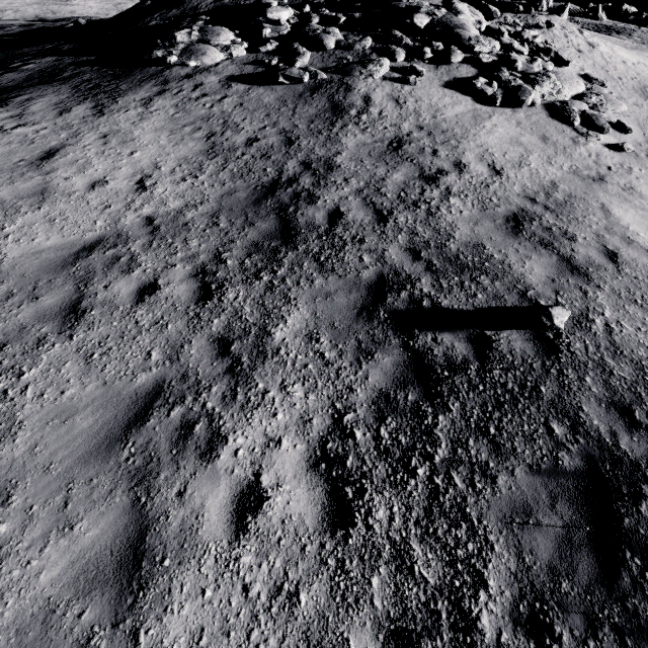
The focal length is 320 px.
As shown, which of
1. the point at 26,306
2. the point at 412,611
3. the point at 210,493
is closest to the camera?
the point at 412,611

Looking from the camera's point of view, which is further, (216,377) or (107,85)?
(107,85)

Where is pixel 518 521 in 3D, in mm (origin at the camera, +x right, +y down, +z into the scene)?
(2245, 2280, 3732)

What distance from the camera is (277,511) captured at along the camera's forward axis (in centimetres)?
356

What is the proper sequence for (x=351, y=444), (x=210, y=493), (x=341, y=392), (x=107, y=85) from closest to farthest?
(x=210, y=493) → (x=351, y=444) → (x=341, y=392) → (x=107, y=85)

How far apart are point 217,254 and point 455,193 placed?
5.86m

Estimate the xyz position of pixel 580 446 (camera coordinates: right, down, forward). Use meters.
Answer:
(3.36, 1.60, 4.25)

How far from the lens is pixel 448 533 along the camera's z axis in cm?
361

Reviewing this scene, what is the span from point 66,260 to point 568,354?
9085 millimetres

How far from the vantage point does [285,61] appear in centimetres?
1224

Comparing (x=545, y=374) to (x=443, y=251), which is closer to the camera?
(x=545, y=374)

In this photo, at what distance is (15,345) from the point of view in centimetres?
497

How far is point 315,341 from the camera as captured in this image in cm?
521

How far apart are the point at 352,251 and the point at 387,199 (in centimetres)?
206

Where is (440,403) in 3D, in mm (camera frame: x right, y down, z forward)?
(1665, 1132, 4613)

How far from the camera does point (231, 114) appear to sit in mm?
10125

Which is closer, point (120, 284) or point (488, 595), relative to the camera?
point (488, 595)

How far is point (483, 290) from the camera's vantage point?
598 centimetres

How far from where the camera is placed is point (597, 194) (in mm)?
8578

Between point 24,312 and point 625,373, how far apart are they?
959cm

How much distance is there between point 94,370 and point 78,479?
1.60 m

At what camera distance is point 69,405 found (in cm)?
437

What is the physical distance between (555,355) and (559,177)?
6881mm
